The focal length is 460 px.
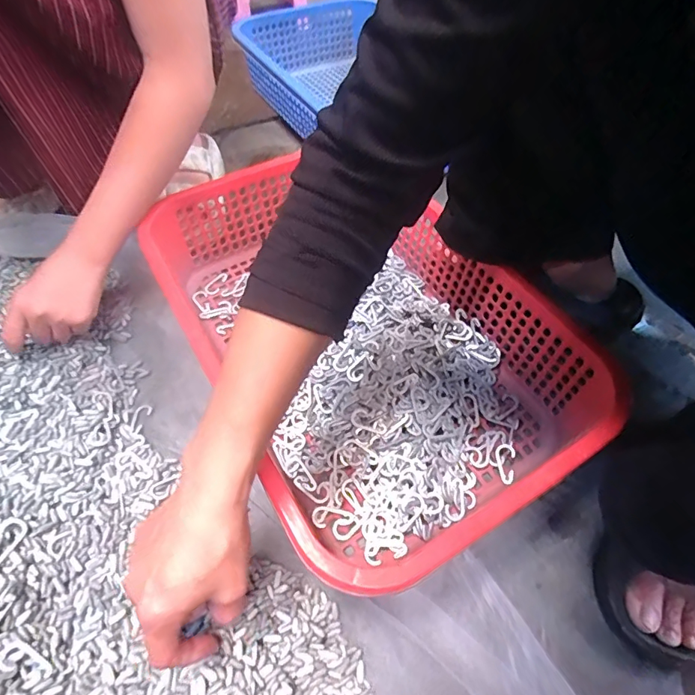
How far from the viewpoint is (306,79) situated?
91.0 cm

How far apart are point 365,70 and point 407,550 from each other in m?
0.355

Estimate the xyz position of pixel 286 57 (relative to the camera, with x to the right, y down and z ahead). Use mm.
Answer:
(-116, -551, 872)

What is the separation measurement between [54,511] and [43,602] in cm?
6.8

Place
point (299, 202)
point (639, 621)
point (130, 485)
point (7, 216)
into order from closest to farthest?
point (299, 202)
point (639, 621)
point (130, 485)
point (7, 216)

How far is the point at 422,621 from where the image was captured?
14.03 inches

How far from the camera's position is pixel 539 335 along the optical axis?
1.458ft

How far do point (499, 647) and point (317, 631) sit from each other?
13.5 cm

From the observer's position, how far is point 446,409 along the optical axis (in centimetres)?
45.1

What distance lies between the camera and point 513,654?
0.329 meters

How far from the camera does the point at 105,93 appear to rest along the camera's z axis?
0.461 metres

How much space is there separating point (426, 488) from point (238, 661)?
19.4 cm

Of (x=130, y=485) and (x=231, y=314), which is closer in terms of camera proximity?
(x=130, y=485)

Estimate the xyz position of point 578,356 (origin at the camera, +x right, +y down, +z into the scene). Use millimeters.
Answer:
(209, 9, 413)

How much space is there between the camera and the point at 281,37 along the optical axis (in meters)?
0.848

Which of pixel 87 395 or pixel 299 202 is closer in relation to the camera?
pixel 299 202

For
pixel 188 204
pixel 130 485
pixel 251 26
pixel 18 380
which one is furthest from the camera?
pixel 251 26

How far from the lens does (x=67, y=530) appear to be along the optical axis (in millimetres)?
387

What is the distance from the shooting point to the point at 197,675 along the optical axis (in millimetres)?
315

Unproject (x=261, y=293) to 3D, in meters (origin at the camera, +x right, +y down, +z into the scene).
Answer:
(-0.054, -0.033, 0.288)

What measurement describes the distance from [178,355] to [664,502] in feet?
1.477

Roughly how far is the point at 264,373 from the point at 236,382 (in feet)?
0.062

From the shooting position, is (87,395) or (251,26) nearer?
(87,395)
